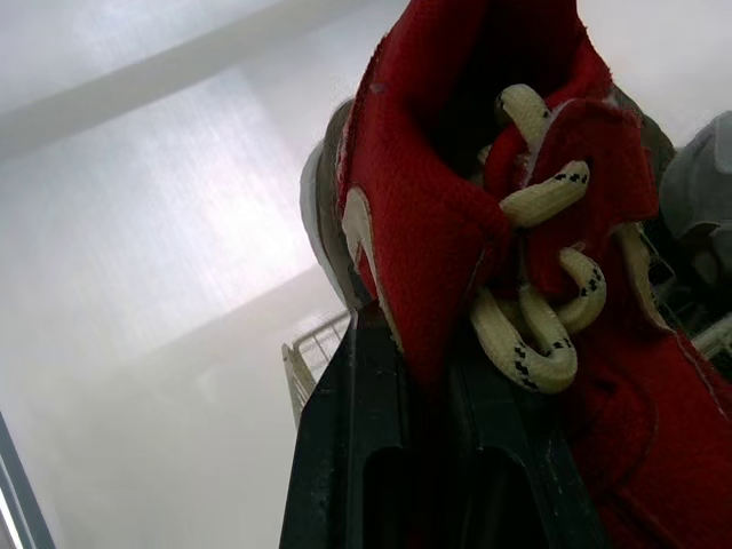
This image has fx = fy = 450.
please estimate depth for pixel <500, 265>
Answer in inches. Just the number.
2.7

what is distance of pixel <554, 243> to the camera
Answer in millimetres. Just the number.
70

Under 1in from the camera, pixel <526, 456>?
no

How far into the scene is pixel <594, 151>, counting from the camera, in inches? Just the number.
2.8

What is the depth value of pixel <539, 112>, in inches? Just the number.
2.8

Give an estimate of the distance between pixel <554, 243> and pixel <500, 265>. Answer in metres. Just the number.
0.010

